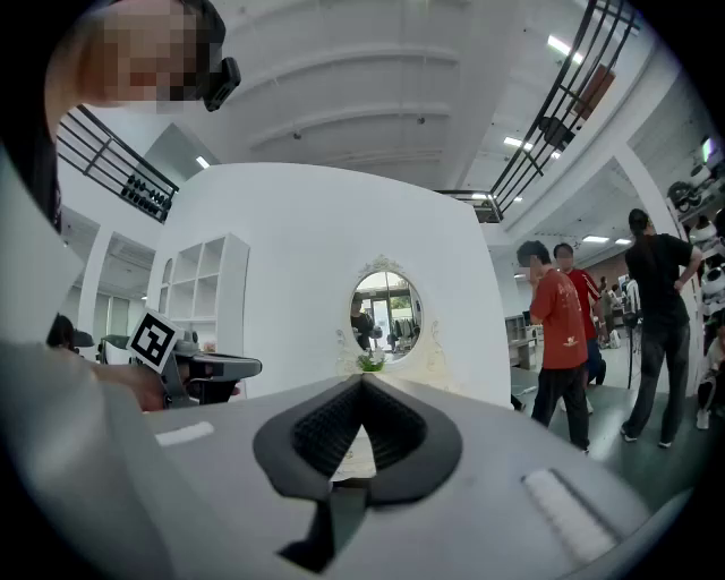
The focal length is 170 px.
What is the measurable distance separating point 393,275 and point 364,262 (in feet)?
0.694

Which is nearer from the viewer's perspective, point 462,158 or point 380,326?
point 380,326

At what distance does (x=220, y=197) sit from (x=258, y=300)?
1.446 meters

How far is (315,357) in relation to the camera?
101.0 centimetres

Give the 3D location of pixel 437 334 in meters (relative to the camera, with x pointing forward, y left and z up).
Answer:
(0.958, -0.449, -0.271)

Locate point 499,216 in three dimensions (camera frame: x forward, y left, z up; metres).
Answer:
(2.717, -2.700, 1.438)

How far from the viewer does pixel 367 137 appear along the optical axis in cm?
340.7

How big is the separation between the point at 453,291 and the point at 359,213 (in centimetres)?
85.5

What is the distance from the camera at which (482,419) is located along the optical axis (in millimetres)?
52

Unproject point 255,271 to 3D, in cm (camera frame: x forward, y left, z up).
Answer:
(121.2, 83.9, 14.2)

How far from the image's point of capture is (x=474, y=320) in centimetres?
96.6

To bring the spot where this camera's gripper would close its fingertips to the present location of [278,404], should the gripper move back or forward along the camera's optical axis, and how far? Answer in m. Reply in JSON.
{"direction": "back", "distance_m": 0.037}

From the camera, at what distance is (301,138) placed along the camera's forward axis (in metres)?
3.340

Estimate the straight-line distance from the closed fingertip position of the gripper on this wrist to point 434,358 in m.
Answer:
0.989

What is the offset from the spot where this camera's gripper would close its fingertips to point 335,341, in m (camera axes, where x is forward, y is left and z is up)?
(0.912, 0.157, -0.267)

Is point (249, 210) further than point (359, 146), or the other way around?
point (359, 146)

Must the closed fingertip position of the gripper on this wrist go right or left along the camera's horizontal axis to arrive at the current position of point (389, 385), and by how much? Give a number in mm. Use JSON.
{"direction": "right", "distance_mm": 22}

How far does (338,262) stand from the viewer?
113.3cm

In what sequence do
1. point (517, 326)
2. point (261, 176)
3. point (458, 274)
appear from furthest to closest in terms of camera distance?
1. point (517, 326)
2. point (261, 176)
3. point (458, 274)

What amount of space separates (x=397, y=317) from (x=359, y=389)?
3.217 ft

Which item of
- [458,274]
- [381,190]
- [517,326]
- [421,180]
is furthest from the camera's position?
[421,180]

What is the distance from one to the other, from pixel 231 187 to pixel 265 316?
5.292 feet

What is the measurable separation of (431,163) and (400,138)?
116.0cm

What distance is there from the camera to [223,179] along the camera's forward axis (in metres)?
1.554

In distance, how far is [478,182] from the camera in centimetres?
389.3

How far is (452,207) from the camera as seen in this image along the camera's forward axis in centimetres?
116.9

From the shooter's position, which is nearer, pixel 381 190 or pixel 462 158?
pixel 381 190
